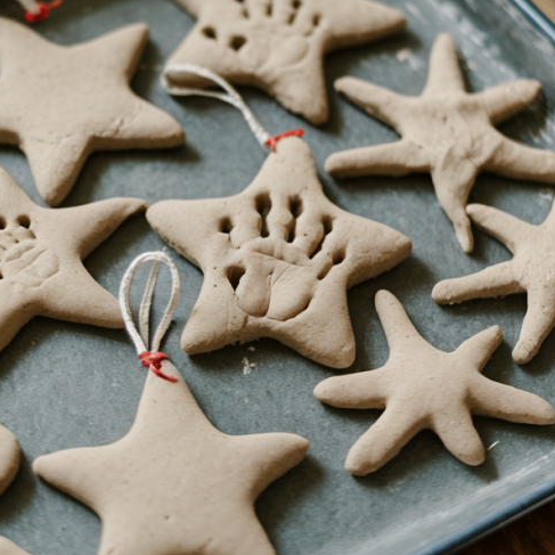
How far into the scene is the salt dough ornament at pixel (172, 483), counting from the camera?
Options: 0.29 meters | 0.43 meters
0.43 meters
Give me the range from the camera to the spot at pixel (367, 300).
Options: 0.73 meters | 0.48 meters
0.48 meters
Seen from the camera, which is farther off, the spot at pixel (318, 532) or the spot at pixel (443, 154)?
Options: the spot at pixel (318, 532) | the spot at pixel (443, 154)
the spot at pixel (443, 154)
